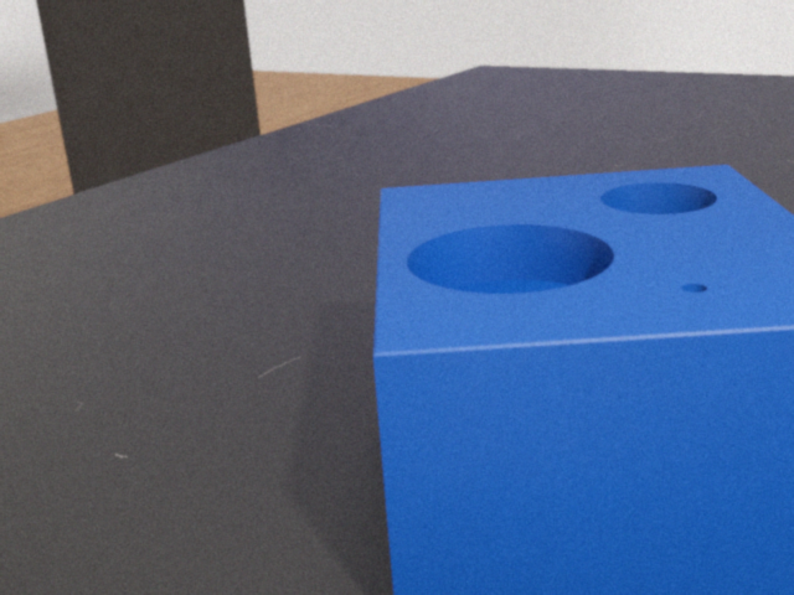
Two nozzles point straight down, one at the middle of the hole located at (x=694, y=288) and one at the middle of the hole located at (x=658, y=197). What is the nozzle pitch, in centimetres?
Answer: 6.8 cm.
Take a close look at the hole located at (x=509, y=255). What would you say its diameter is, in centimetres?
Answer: 4.9 cm.
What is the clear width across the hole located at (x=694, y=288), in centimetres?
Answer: 0.5 cm.
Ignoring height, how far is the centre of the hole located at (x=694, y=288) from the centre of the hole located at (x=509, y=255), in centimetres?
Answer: 4.5 cm.
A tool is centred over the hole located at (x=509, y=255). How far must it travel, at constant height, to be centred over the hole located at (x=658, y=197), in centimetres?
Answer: 5.9 cm.
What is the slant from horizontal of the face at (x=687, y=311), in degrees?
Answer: 0°.
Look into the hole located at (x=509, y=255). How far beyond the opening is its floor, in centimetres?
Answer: 1.5 cm.
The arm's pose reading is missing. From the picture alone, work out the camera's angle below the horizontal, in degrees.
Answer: 21°.
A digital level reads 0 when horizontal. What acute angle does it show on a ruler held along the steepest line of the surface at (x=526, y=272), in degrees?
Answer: 90°.
